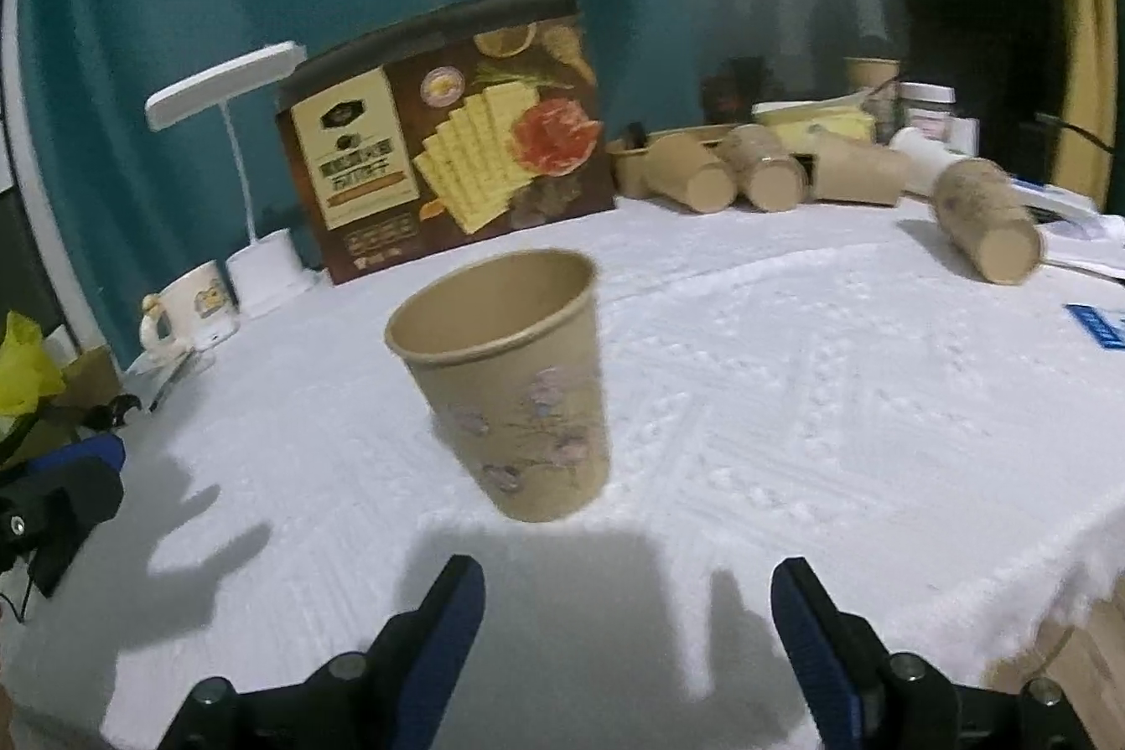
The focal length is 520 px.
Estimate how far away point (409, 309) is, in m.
0.169
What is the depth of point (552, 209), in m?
0.494
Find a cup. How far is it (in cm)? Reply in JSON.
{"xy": [498, 344], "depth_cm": 13.6}
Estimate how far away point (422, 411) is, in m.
0.266
